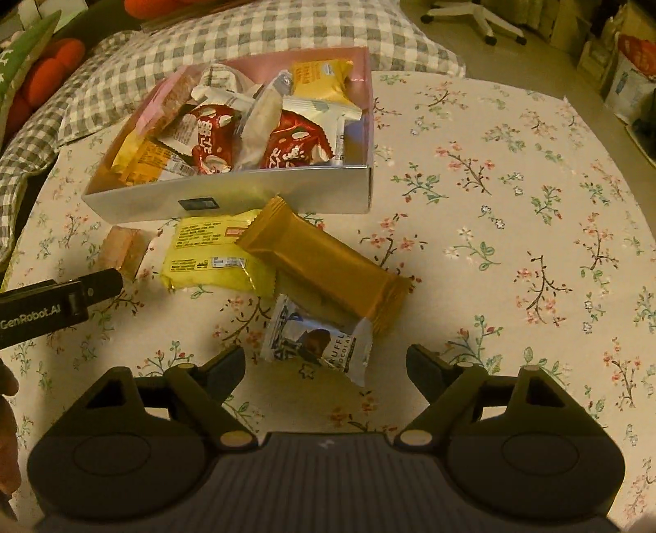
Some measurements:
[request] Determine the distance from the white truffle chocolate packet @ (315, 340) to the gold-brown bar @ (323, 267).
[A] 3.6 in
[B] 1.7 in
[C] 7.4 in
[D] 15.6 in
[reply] B
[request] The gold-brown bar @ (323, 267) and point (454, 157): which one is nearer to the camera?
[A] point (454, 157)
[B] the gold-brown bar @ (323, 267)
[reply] B
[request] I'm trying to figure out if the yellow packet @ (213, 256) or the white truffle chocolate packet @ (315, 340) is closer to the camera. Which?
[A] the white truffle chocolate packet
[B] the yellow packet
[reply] A
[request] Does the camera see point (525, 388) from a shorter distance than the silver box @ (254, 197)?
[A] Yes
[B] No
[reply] A
